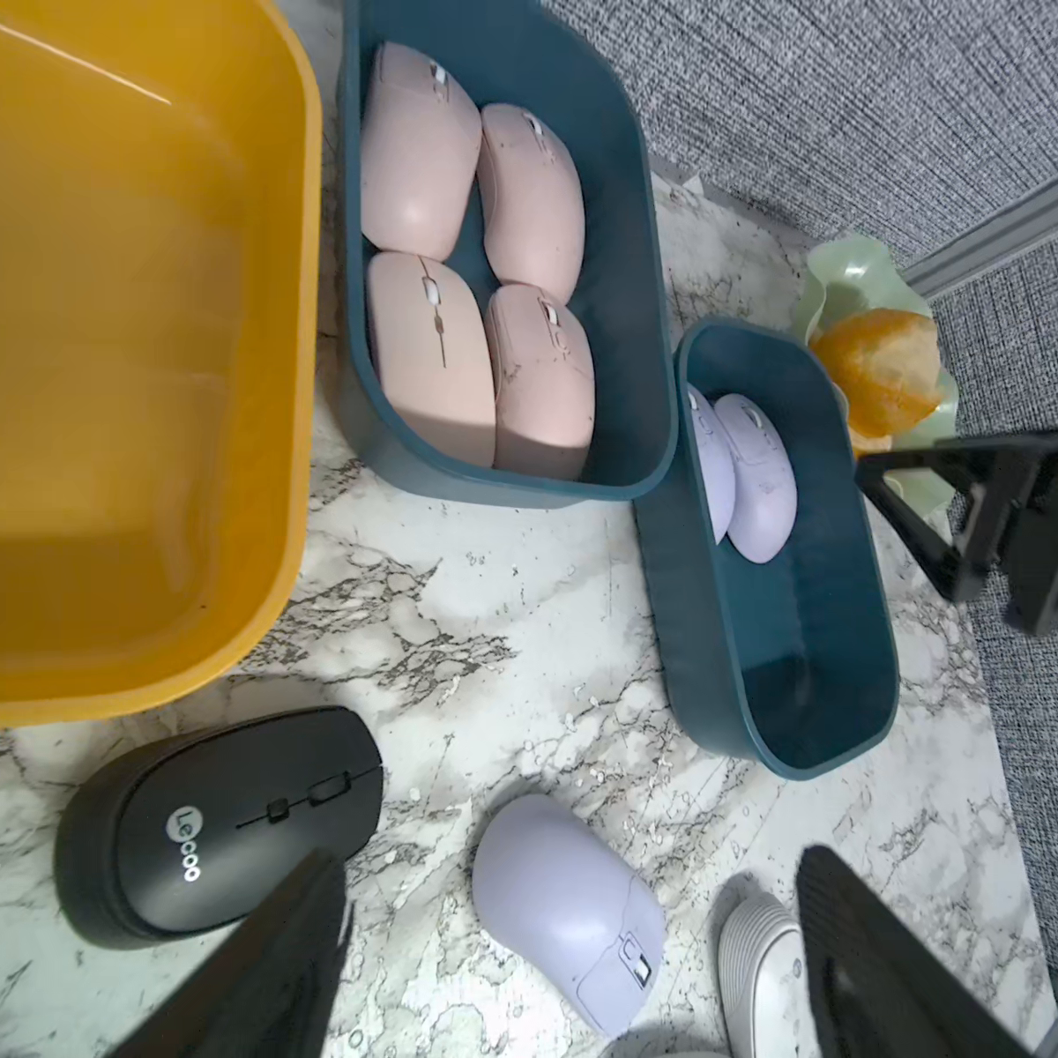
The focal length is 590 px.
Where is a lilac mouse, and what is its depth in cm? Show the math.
Location: (562, 901)
Endpoints: (485, 832), (653, 983)
Size in pixels = sqrt((653 - 485)^2 + (983 - 832)^2) = 226 px
Actual size: about 9.9 cm
Distance from the camera = focal length * actual size / size in pixels = 590 * 9.9 / 226 = 25.8 cm
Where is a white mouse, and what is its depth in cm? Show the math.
Location: (763, 519)
Endpoints: (749, 400), (767, 561)
Size in pixels = sqrt((767 - 749)^2 + (561 - 400)^2) = 162 px
Actual size: about 10.0 cm
Distance from the camera = focal length * actual size / size in pixels = 590 * 10.0 / 162 = 36.4 cm
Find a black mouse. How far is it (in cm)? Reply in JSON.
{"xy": [192, 824], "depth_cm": 17.8}
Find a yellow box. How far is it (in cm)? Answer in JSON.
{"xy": [10, 192], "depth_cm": 20.3}
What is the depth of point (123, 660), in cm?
19.7
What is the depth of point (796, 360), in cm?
38.0
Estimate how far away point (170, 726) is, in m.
0.203
